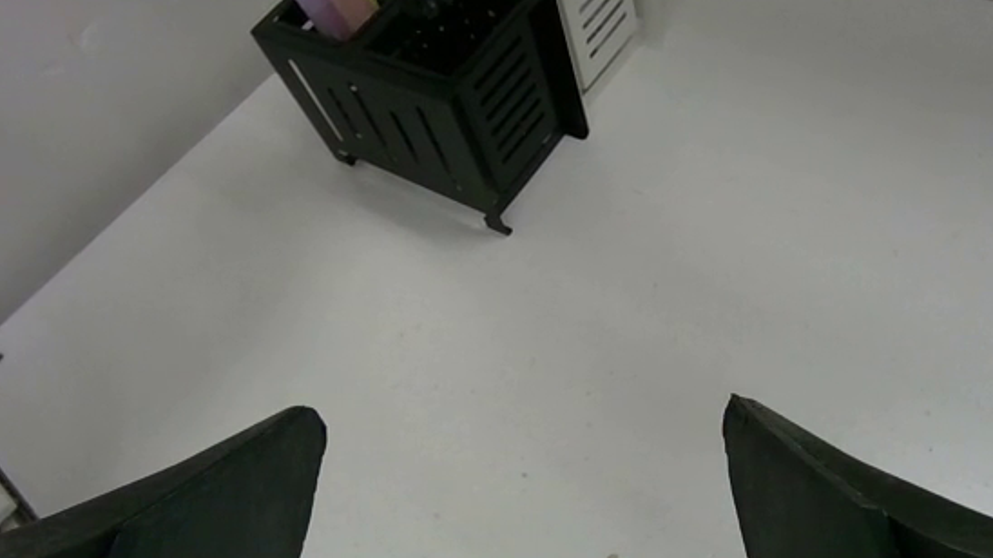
Question: how far left-right is the black organiser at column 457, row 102 relative to the hand
Answer: left: 1.8 in

Question: Along the approach direction, how far must the gripper still advance to reach the black organiser?
Answer: around 11.4 in

